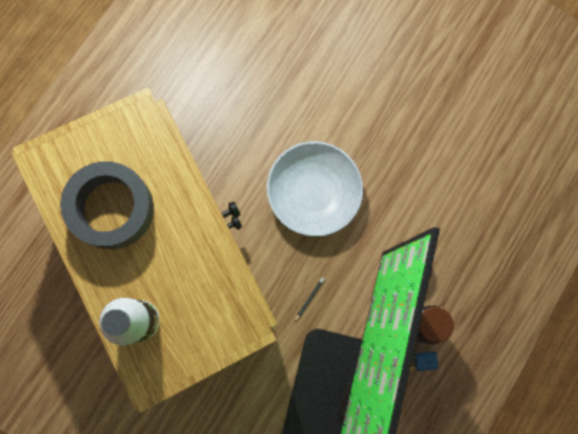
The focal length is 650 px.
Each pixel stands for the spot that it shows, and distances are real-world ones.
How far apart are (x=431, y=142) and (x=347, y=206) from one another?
22.1cm

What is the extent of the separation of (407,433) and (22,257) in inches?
30.42

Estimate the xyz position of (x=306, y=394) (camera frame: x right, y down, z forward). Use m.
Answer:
(0.032, 0.324, 1.177)

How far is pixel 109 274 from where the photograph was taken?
90.8cm

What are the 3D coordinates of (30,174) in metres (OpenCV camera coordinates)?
(-0.359, -0.059, 0.923)

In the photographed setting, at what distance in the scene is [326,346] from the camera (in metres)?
1.192

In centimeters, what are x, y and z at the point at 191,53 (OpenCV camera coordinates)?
(-18.8, -31.8, 127.2)

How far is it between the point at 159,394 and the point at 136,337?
5.48 inches

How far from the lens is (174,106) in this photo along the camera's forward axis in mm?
1254

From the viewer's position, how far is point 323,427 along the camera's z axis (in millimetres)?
1170

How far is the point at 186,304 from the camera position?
2.978 ft

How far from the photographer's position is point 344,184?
1235mm

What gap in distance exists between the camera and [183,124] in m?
1.249

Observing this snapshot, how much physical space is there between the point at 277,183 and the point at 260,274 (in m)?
0.174

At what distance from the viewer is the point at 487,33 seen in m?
1.313

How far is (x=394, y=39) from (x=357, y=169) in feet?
0.984

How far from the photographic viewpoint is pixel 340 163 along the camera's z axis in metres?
1.228
